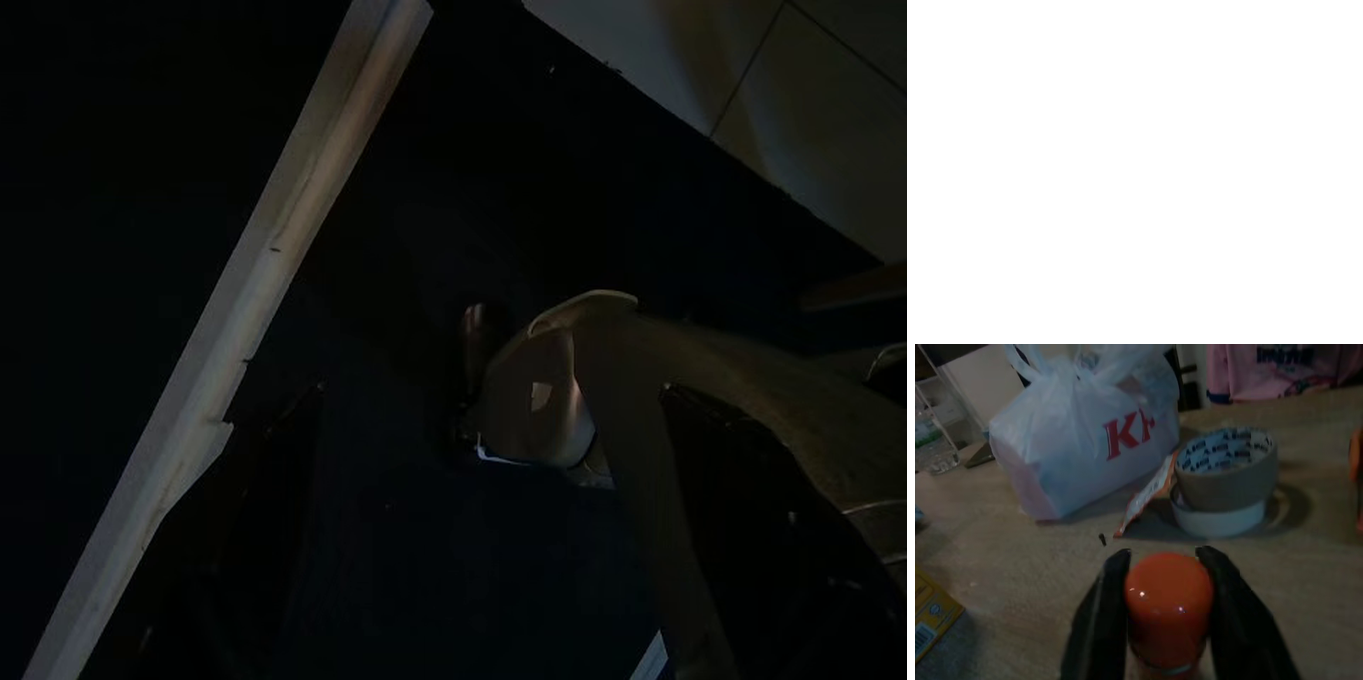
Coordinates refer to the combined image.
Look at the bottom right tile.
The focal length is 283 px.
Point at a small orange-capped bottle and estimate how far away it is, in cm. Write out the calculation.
Location: (1168, 602)
Endpoints: (1128, 613), (1209, 618)
Apparent span = √((1209 − 1128)² + (618 − 613)²) = 81 px
Physical span ≈ 2.2 cm
Distance from the camera = focal length × physical span / apparent span = 283 × 2.2 / 81 = 7.7 cm
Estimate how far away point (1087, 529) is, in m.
0.27
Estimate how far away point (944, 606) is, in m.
0.22
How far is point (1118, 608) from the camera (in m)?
0.07
